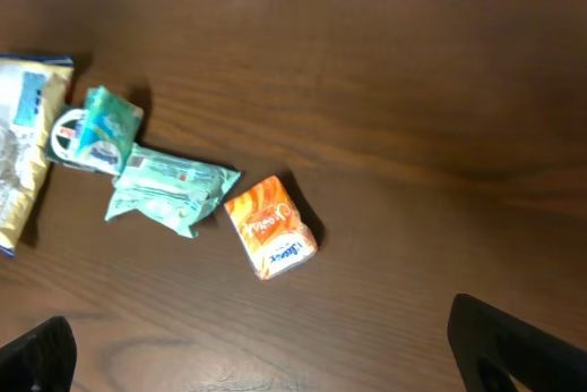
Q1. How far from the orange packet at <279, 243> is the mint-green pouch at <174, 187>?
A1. The real-world distance between the mint-green pouch at <174, 187> and the orange packet at <279, 243> is approximately 109 millimetres.

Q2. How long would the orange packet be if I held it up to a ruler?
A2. The maximum extent of the orange packet is roughly 73 millimetres.

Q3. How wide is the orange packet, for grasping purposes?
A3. The width of the orange packet is 52 millimetres.

